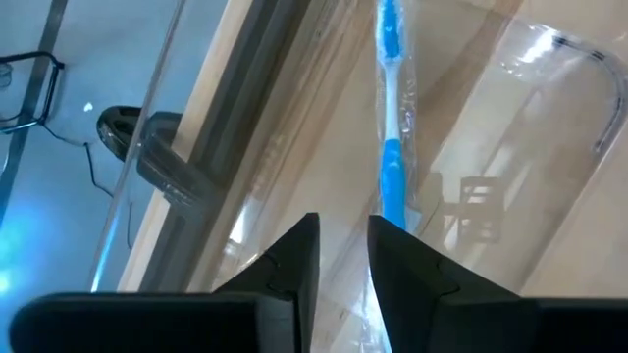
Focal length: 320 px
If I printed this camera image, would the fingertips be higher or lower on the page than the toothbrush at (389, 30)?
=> lower
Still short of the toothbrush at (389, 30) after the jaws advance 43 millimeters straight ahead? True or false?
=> true
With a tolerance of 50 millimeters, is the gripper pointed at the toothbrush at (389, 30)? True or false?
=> false
